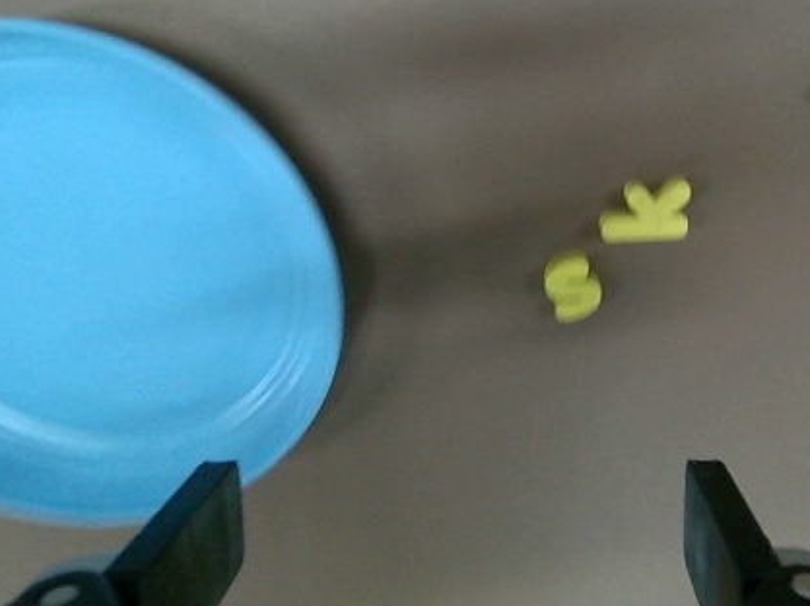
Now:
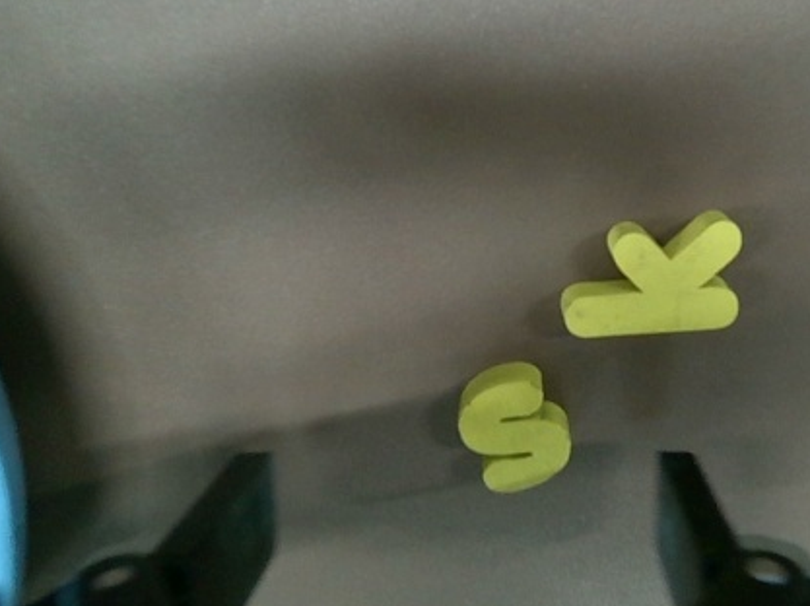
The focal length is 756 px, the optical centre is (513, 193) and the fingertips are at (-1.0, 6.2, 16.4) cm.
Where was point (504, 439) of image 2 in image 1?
[568, 292]
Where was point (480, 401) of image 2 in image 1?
[557, 271]
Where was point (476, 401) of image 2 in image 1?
[555, 271]
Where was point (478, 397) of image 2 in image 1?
[556, 269]
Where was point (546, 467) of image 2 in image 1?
[587, 309]
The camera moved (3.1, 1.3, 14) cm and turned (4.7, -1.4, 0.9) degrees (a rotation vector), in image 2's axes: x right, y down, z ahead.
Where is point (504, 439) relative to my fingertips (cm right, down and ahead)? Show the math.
In image 1: (568, 292)
Lens distortion: small
Corrected for the turn = (568, 292) rotated by (-4.7, 1.4, -0.9) degrees = (590, 355)
Parallax in x = 590 - 504 = 86 px
Pixels from centre = 590 - 513 = 77 px
Depth = (focal length * move right - pixels from centre * move ahead) / parallax = (756 * 3.1 - 77 * 14) / 86 = (2343.6 - 1078) / 86 = 1265.6 / 86 = 14.7 cm
Right of the camera = (x - centre x) * depth / focal length = (504 - 513) * 14.7 / 756 = -0.2 cm
Down from the camera = (y - centre y) * depth / focal length = (439 - 193) * 14.7 / 756 = 4.8 cm
Offset = (right, down, depth) - fingertips = (-0.2, 4.8, 14.7) - (-1.0, 6.2, 16.4) = (0.8, -1.4, -1.7) cm
If I closed now, would that point be between the fingertips? maybe
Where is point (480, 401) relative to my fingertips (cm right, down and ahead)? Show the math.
In image 1: (557, 271)
Lens distortion: small
Corrected for the turn = (557, 271) rotated by (-4.7, 1.4, -0.9) degrees = (578, 334)
Parallax in x = 578 - 480 = 98 px
Pixels from centre = 578 - 513 = 65 px
Depth = (focal length * move right - pixels from centre * move ahead) / parallax = (756 * 3.1 - 65 * 14) / 98 = (2343.6 - 910) / 98 = 1433.6 / 98 = 14.6 cm
Right of the camera = (x - centre x) * depth / focal length = (480 - 513) * 14.6 / 756 = -0.6 cm
Down from the camera = (y - centre y) * depth / focal length = (401 - 193) * 14.6 / 756 = 4.0 cm
Offset = (right, down, depth) - fingertips = (-0.6, 4.0, 14.6) - (-1.0, 6.2, 16.4) = (0.4, -2.2, -1.8) cm
If I closed now, would that point be between the fingertips? no
